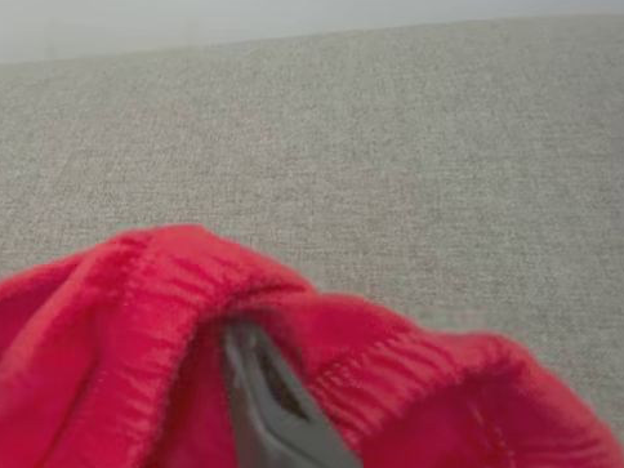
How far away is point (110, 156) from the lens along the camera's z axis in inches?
8.75

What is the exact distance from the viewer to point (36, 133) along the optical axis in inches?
9.45

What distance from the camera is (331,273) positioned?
174 millimetres

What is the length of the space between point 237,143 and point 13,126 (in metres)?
0.10

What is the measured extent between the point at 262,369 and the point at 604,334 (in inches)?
3.62

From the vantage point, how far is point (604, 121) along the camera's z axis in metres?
0.21

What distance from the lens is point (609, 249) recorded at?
177mm

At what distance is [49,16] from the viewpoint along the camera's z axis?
1.439 ft

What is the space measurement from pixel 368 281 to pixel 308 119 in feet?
0.26

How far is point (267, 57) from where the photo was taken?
26.6cm

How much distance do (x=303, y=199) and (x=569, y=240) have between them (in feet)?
0.22

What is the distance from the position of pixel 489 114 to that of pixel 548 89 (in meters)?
0.02

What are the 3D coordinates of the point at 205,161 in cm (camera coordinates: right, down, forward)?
(-3.5, -2.4, 21.5)

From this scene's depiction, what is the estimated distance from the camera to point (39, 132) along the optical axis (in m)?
0.24

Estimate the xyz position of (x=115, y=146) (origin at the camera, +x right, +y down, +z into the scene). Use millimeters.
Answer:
(-70, -33, 228)

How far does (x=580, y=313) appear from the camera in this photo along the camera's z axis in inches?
6.39

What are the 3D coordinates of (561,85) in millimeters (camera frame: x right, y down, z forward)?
(74, -44, 231)
